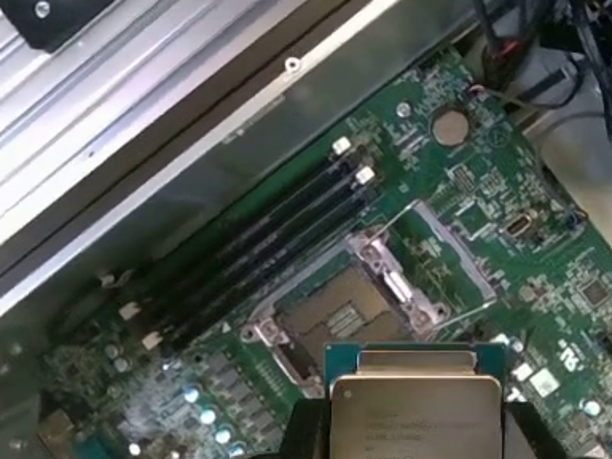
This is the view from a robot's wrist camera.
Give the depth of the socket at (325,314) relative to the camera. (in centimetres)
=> 34.5 cm
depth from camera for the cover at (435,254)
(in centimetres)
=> 34.5 cm
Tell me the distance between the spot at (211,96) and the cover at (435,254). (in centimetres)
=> 18.2 cm
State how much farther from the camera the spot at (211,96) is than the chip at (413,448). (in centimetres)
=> 7.2 cm
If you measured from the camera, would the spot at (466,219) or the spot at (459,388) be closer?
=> the spot at (459,388)
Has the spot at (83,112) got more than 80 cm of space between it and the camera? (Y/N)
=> N
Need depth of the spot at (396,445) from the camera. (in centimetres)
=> 13.4 cm
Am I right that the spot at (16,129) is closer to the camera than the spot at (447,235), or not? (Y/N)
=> N
